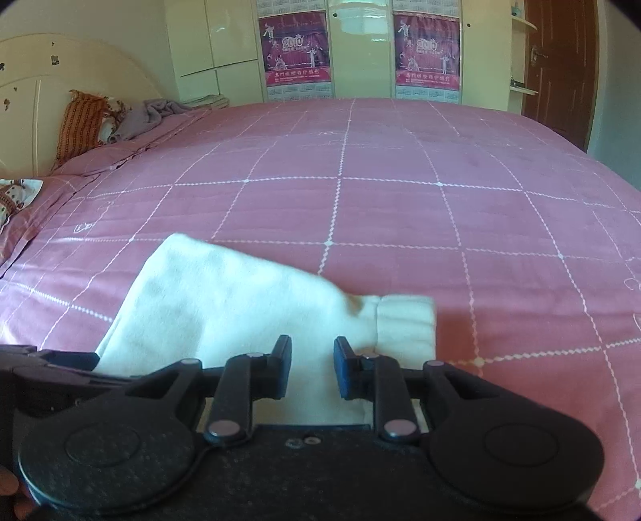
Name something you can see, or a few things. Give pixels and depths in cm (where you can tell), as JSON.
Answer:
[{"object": "bed", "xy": [400, 200], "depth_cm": 39.1}, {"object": "brown door", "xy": [561, 67]}, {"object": "grey blanket", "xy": [148, 114], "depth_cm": 97.7}, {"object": "pants", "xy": [224, 304], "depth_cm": 24.5}, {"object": "orange pillow", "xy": [80, 124], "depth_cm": 76.5}]

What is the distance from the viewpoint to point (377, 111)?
33.78 inches

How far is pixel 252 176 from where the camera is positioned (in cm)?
47.9

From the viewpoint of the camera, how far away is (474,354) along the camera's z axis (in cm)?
21.3

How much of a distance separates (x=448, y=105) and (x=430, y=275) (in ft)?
3.34

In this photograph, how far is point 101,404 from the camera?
0.06 m

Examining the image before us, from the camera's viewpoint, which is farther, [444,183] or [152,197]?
[152,197]

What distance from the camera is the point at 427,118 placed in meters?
0.78

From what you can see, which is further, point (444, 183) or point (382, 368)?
point (444, 183)

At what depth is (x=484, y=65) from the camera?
3.995ft

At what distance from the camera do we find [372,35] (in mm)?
1244

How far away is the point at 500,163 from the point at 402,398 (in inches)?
22.64

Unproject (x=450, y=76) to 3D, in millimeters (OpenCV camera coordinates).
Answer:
(786, -1136, 1320)

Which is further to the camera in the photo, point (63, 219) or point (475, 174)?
point (63, 219)

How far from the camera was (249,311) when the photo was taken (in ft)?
0.77

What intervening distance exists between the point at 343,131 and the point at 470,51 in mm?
1360

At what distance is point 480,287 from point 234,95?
1.83m

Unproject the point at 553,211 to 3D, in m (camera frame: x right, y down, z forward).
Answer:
(0.375, -0.098, 0.352)
